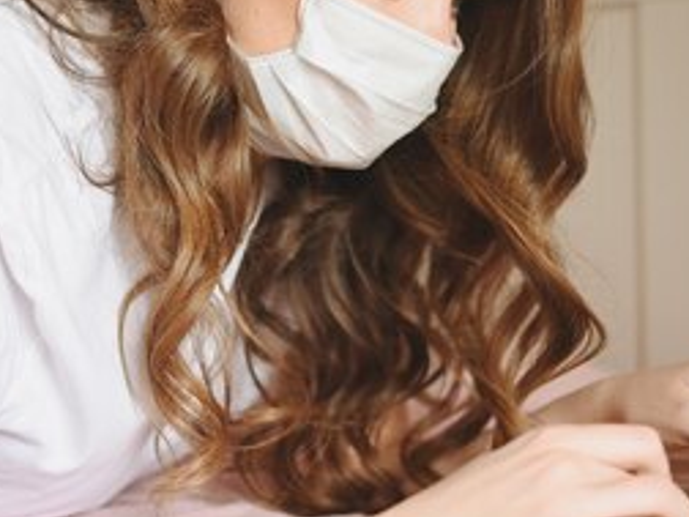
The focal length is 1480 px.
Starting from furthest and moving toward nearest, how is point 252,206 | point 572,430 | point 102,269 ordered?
point 252,206 → point 102,269 → point 572,430

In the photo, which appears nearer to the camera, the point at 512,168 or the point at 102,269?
the point at 102,269

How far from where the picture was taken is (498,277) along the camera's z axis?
48.0 inches

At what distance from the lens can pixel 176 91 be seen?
0.95 metres

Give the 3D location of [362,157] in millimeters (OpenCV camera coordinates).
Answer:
(13, -74, 1086)

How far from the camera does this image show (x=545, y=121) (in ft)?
3.74

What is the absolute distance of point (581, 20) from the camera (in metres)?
1.11

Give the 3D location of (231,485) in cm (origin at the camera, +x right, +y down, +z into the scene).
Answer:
(-8, 17, 111)

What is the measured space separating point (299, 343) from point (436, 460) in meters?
0.15

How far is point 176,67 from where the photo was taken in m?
0.95

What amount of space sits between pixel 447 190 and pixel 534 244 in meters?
0.09

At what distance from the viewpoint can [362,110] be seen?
3.35ft

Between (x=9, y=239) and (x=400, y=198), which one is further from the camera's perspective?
(x=400, y=198)

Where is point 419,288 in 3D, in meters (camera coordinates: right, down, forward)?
(0.06, 0.02, 1.24)

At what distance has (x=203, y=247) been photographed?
0.95m

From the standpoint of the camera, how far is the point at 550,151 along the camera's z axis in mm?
1165

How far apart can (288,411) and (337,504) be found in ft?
0.35

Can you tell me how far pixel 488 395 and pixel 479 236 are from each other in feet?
0.43

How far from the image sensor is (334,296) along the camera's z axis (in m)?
1.23

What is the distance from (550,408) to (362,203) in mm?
232

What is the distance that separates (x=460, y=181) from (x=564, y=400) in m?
0.19

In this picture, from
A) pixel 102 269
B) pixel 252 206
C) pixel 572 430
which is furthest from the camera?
pixel 252 206
